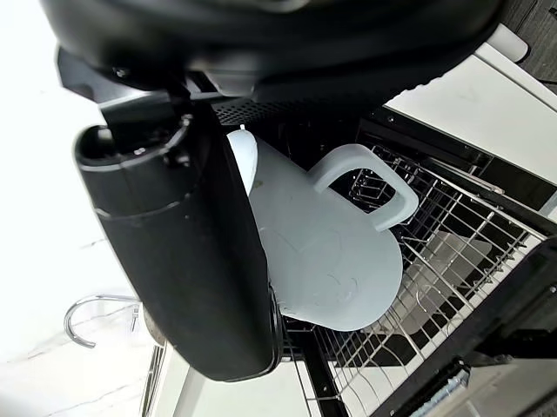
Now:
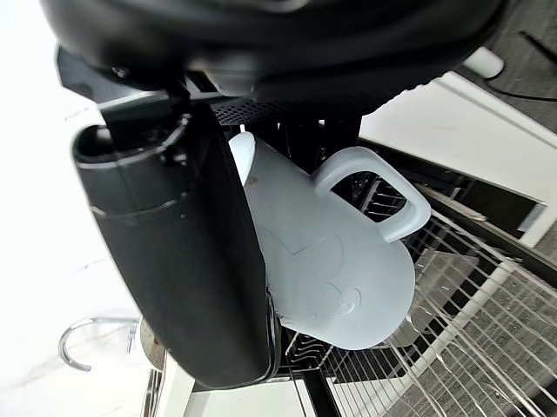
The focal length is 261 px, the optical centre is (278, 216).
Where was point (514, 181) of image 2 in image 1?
[535, 160]
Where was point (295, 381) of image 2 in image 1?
[296, 363]
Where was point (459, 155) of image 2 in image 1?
[479, 128]
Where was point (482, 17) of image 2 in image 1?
on the gripper
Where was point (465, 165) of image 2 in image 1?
[484, 140]
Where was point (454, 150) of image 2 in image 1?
[474, 122]
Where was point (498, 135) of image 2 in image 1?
[520, 109]
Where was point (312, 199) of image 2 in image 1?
moved
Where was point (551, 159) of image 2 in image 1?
out of view
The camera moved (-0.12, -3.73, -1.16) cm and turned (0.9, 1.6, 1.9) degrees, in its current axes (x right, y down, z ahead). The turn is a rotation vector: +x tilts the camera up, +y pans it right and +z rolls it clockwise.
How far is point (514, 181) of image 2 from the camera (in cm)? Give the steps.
In image 1: (535, 160)
Lens distortion: small
With the camera's turn undone = (535, 160) rotated by (-0.9, -1.6, -1.9) degrees = (518, 158)
Parallax in y = 158 − 181 = -23 px
Pixels from centre = 158 − 216 = -58 px
Depth = (focal length × move down − pixels from centre × move ahead) / parallax = (261 × (-3.73) − (-58) × (-1.16)) / (-23) = (-973.53 − 67.28) / (-23) = -1040.81 / (-23) = 45.3 cm
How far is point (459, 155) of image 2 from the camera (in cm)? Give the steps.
In image 1: (479, 128)
Lens distortion: small
With the camera's turn undone = (479, 128) rotated by (-0.9, -1.6, -1.9) degrees = (464, 128)
Parallax in y = 128 − 155 = -27 px
Pixels from centre = 128 − 216 = -88 px
Depth = (focal length × move down − pixels from centre × move ahead) / parallax = (261 × (-3.73) − (-88) × (-1.16)) / (-27) = (-973.53 − 102.08) / (-27) = -1075.61 / (-27) = 39.8 cm
